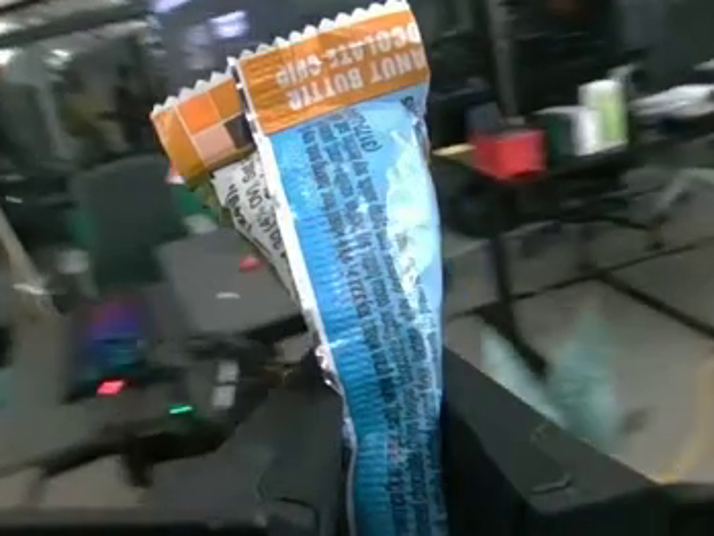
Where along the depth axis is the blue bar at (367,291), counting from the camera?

0.3 feet

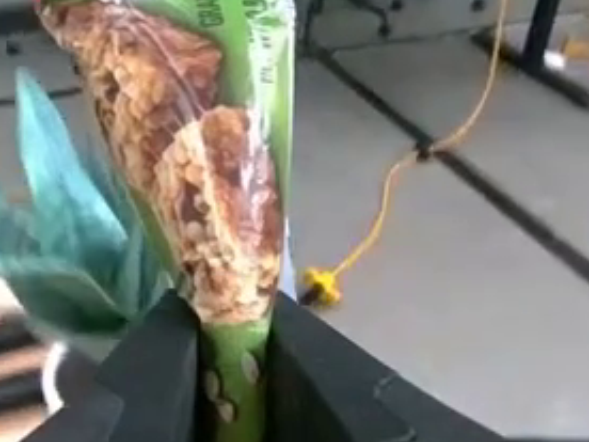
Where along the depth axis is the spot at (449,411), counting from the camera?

0.2 feet

